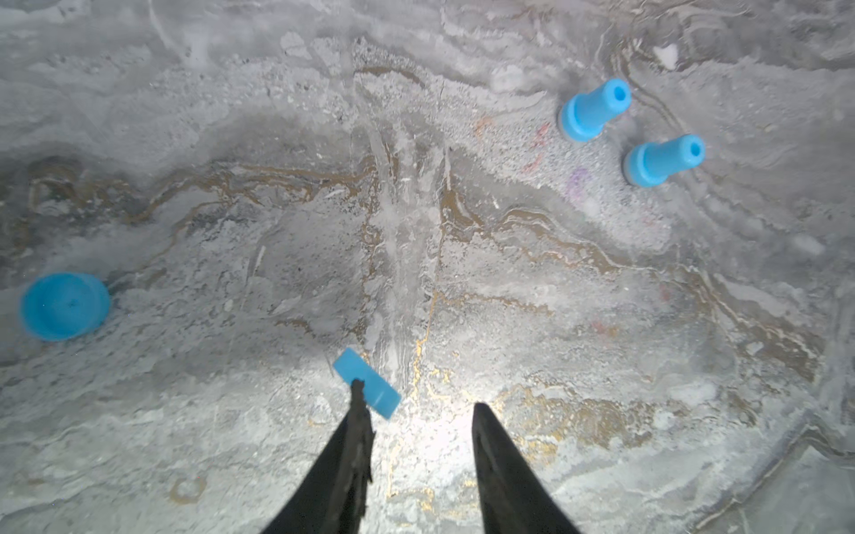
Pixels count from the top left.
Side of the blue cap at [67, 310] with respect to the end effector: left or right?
I'd say left.
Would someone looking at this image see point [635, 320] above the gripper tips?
Yes.
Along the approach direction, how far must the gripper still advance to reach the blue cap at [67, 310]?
3.7 centimetres more.
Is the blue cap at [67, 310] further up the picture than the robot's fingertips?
Yes.
